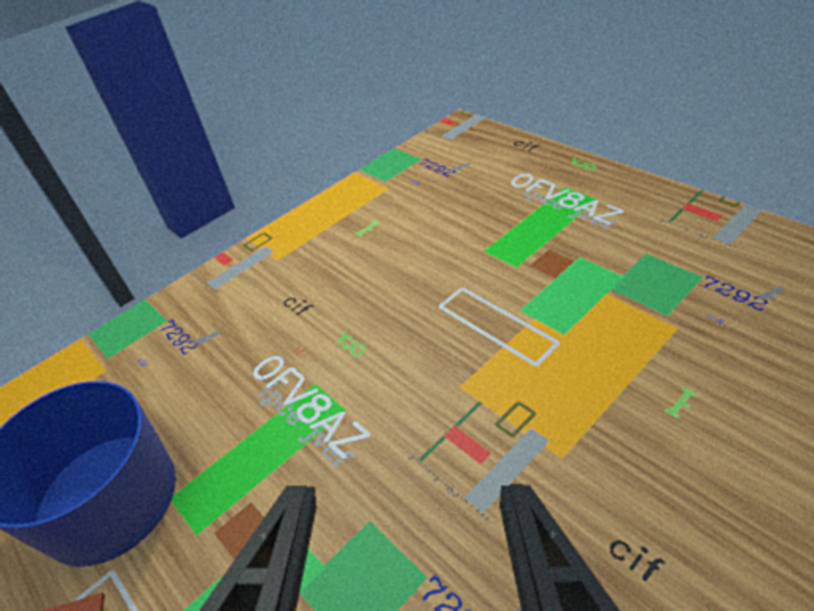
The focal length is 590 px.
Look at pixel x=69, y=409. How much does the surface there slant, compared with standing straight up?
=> 4°.
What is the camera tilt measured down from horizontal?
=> 44°.
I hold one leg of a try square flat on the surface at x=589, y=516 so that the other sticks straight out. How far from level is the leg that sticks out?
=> 90°.
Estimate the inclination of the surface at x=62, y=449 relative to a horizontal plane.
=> 85°.
